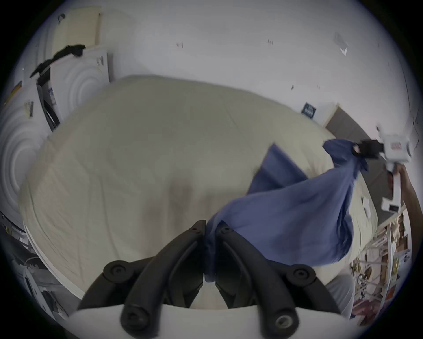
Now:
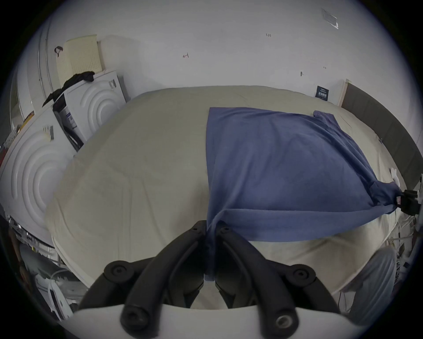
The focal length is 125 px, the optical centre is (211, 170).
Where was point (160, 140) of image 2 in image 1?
[125, 136]
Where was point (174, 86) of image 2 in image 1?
[161, 74]
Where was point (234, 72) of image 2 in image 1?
[225, 71]
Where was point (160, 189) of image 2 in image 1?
[114, 191]
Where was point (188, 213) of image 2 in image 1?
[134, 220]
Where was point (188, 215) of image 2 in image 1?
[135, 223]
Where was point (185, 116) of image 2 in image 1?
[157, 112]
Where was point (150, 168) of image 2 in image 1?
[109, 167]
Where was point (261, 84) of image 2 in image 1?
[249, 89]
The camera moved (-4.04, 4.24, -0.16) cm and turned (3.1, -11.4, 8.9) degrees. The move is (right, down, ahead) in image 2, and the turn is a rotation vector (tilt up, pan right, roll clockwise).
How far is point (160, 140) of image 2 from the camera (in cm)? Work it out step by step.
Match in image 1: (125, 136)
Lens distortion: too large to triangulate
Depth: about 33.2 cm
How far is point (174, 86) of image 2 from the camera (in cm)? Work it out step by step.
Match in image 1: (161, 74)
Lens distortion: too large to triangulate
Depth: about 88.0 cm
